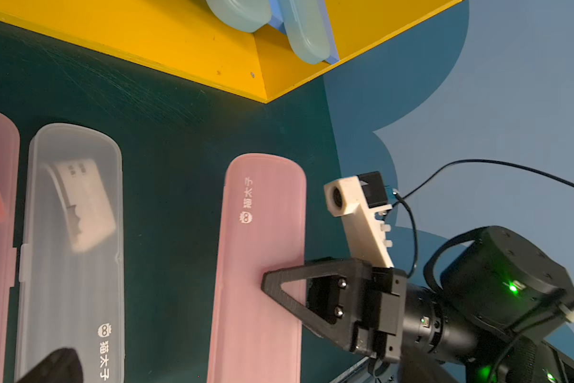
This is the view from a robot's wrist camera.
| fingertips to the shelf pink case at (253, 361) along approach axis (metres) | 0.103 |
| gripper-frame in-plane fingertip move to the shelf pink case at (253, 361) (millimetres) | right: 11; down: 156 |
